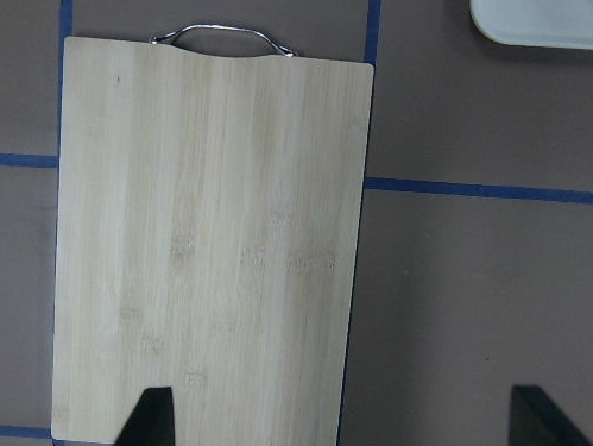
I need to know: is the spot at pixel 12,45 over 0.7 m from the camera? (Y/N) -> N
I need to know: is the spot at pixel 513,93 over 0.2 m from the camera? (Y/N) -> Y
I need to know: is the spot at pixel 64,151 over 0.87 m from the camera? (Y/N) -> N
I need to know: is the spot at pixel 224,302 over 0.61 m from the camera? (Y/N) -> N
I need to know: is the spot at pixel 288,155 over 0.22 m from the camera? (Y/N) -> Y
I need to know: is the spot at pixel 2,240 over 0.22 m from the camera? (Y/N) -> Y
